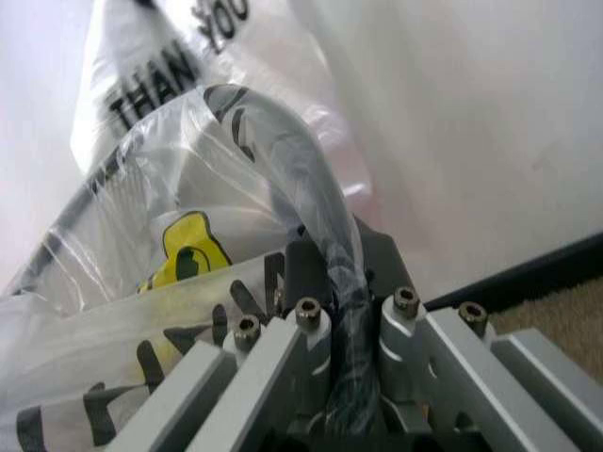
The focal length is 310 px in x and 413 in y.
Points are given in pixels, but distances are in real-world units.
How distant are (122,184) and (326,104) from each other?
19.5cm

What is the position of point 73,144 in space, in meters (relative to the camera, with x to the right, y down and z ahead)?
(-0.270, -0.075, 0.367)

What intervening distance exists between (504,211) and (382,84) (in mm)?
202

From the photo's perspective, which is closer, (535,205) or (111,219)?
(111,219)

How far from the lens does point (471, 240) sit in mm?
413

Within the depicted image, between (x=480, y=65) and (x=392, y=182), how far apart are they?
136 mm

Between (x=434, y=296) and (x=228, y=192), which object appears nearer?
(x=228, y=192)

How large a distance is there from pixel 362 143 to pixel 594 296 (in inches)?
13.19

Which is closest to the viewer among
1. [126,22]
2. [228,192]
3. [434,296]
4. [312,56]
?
[228,192]

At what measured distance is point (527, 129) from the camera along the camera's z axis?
349 millimetres

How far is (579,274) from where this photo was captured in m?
0.395

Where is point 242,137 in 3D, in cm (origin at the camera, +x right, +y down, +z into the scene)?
(-2.4, -2.9, 13.4)

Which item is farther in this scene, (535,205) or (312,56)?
(535,205)

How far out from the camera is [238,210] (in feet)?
0.509

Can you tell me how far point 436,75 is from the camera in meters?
0.346

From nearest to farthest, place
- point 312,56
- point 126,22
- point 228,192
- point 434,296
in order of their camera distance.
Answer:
point 228,192 → point 312,56 → point 126,22 → point 434,296

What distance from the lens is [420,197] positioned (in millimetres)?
402

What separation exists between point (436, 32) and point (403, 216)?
0.171m

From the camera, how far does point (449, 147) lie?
373 millimetres

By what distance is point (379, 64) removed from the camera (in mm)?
352

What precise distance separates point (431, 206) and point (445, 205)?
0.70 inches

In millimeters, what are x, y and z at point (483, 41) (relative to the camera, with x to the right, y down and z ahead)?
(199, -149, 325)

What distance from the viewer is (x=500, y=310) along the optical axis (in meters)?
0.431
